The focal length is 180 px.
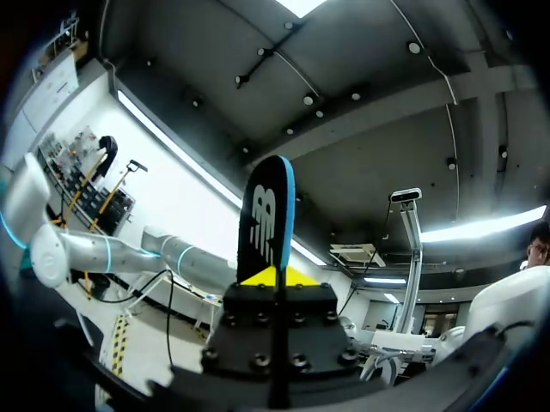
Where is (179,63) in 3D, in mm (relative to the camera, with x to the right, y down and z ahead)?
(-1665, -2315, 2005)

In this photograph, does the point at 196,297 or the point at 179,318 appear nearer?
the point at 196,297

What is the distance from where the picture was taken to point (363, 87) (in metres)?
1.435

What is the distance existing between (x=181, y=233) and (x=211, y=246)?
23.70 inches

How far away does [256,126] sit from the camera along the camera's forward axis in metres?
2.667

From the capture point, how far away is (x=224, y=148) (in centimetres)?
309.1

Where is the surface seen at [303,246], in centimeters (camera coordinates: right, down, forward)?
(55.8, 99.3, 392.7)

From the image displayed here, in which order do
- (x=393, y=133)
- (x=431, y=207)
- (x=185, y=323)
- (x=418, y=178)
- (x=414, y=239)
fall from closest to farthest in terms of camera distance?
(x=414, y=239)
(x=393, y=133)
(x=418, y=178)
(x=431, y=207)
(x=185, y=323)

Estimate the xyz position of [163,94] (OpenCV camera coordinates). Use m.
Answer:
(-2.144, -2.004, 2.420)

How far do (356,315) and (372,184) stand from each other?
18.597 feet

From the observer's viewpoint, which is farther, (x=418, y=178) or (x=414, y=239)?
(x=418, y=178)

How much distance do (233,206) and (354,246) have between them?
254.5 cm

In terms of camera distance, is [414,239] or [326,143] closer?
[414,239]

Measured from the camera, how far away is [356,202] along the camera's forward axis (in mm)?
3066

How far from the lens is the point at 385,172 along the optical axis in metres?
2.234

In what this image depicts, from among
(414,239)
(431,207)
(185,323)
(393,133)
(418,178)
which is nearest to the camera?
(414,239)

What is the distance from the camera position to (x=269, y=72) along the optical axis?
1.792m

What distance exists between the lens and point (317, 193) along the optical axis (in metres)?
3.386

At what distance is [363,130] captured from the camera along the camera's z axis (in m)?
1.477

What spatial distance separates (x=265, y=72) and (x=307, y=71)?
1.780 feet

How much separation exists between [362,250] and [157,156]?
14.072 ft

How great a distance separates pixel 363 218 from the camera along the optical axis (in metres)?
3.278

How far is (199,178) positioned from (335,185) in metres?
2.449
